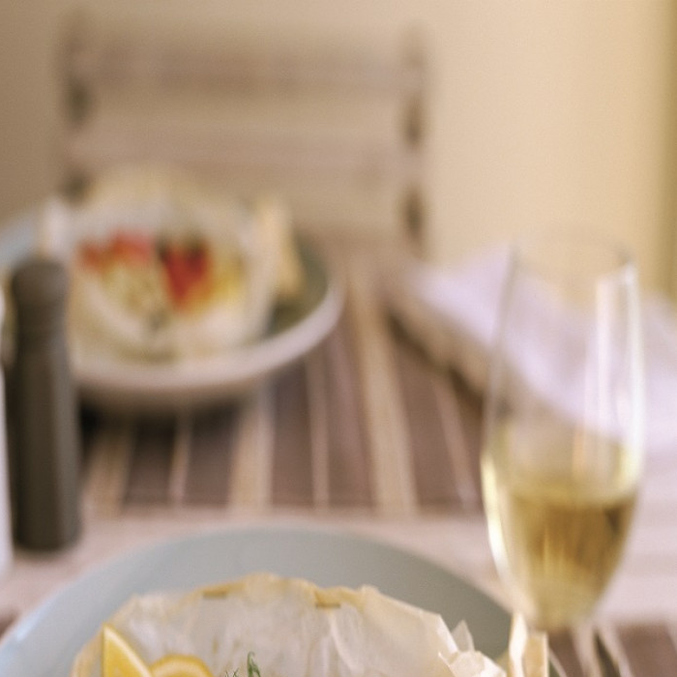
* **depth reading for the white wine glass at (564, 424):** 88 centimetres.
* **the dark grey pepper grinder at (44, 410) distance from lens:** 91 centimetres.
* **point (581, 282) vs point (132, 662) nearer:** Point (132, 662).
